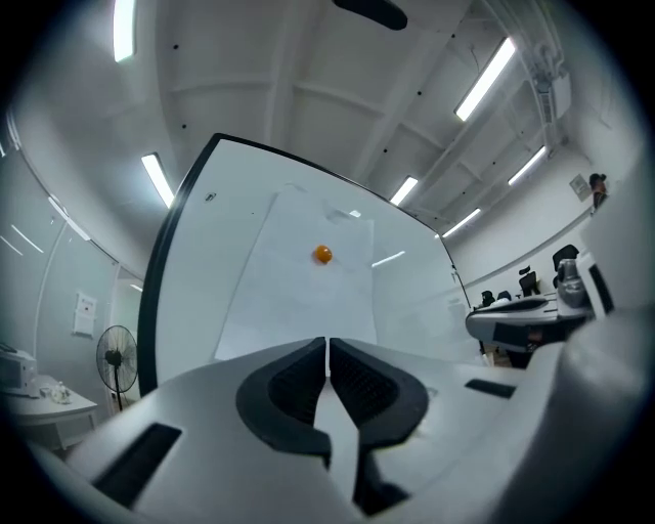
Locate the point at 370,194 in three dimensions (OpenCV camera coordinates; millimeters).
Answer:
(154, -238, 515)

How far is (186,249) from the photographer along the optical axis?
146 millimetres

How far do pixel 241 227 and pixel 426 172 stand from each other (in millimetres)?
4160

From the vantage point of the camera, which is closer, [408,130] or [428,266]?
[428,266]

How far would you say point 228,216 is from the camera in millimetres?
195

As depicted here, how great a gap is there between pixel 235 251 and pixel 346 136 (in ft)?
9.79

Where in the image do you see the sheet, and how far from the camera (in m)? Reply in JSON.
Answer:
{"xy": [298, 298], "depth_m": 0.197}

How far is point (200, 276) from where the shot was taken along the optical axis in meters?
0.14

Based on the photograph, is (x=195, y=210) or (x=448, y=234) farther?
(x=448, y=234)

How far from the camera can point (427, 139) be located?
7.121 ft

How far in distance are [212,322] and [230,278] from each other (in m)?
0.05

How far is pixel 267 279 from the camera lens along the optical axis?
0.19 m

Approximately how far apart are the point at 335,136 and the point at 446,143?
2254mm

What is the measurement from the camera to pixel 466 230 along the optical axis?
4.30 m

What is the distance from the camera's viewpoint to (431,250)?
649mm

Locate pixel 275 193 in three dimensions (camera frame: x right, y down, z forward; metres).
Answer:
(-0.096, -0.126, 0.265)

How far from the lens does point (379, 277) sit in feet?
1.02
